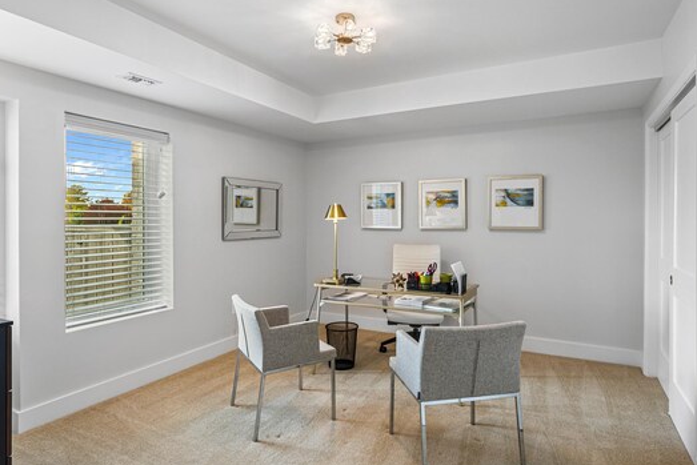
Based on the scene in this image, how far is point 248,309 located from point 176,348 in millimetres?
1599

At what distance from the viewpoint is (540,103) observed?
12.3 feet

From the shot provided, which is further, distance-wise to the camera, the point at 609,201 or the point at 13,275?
the point at 609,201

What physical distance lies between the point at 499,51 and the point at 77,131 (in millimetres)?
3225

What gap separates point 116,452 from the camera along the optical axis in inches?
100

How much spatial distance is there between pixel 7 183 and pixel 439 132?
3867mm

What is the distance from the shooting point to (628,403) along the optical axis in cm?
317

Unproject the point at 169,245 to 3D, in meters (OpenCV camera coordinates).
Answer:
(-1.58, 0.12, 3.86)

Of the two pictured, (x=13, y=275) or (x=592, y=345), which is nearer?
(x=13, y=275)

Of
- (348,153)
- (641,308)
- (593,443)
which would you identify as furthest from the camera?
(348,153)

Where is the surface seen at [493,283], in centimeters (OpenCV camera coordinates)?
(154, 54, 458)

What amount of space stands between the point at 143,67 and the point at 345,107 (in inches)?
79.4

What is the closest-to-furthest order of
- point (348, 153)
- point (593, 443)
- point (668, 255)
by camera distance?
point (593, 443), point (668, 255), point (348, 153)

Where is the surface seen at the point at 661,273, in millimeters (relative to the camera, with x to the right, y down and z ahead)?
(2491, 329, 3429)

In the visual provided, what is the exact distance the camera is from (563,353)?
14.0 ft

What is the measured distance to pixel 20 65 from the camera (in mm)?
2805

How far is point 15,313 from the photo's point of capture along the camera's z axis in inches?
111

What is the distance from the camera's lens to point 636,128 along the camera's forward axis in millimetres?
3926

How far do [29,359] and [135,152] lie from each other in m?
1.72

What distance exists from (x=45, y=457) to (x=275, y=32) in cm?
299

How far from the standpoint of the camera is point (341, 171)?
5.43 m

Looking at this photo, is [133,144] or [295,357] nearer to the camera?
[295,357]

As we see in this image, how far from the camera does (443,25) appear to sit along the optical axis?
2910 mm
